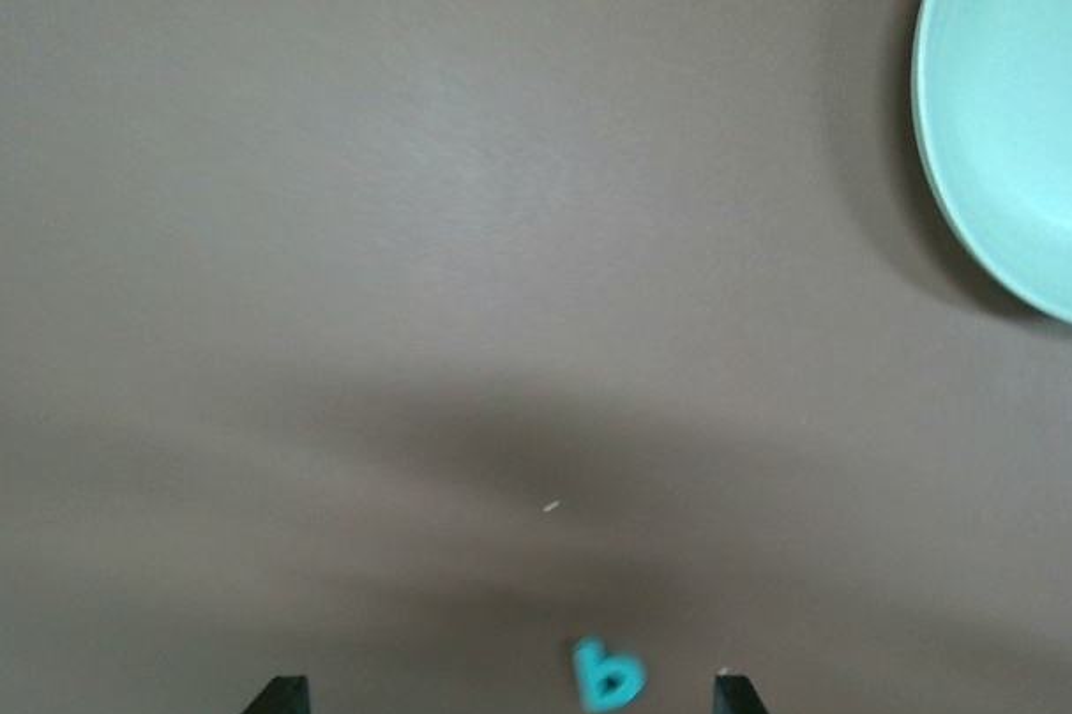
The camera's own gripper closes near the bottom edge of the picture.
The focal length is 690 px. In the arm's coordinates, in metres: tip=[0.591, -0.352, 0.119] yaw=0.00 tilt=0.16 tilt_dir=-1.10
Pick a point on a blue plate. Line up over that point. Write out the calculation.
Blue plate: pixel (1012, 75)
Where the gripper would land: (509, 506)
Offset right in the picture ≈ 0.202 m
Offset up in the picture ≈ 0.169 m
Picture right, in the arm's axes = (cos(yaw), sin(yaw)) = (cos(0.00), sin(0.00)) = (1.000, 0.000)
Picture up, in the arm's axes = (-sin(yaw), cos(yaw)) = (0.000, 1.000)
Move = offset right * picture right + offset up * picture up = 0.202 * (1.000, 0.000) + 0.169 * (0.000, 1.000) = (0.202, 0.169) m
Goal = tip + move = (0.591, -0.352) + (0.202, 0.169) = (0.793, -0.183) m
Distance to move = sqrt(0.202^2 + 0.169^2) = 0.263 m
Already lined up (within 0.02 m)? 0.263 >= 0.02, so no
